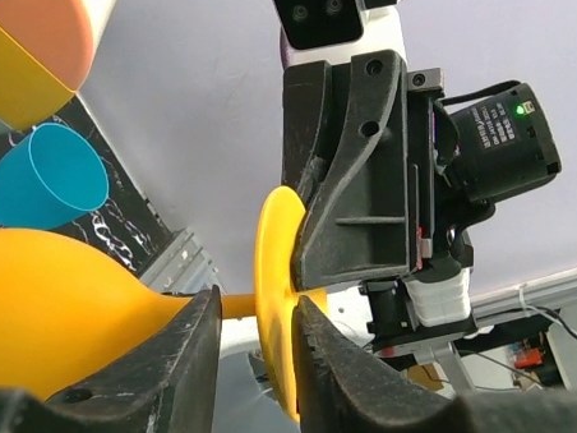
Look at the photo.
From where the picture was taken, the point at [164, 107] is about 0.75 m away.
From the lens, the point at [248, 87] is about 0.71 m away.
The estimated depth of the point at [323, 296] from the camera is 0.19 m.
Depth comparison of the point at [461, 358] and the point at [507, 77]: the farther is the point at [461, 358].
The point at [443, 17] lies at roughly 0.61 m from the camera.
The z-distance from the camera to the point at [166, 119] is 0.76 m.
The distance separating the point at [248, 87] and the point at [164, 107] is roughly 0.14 m.
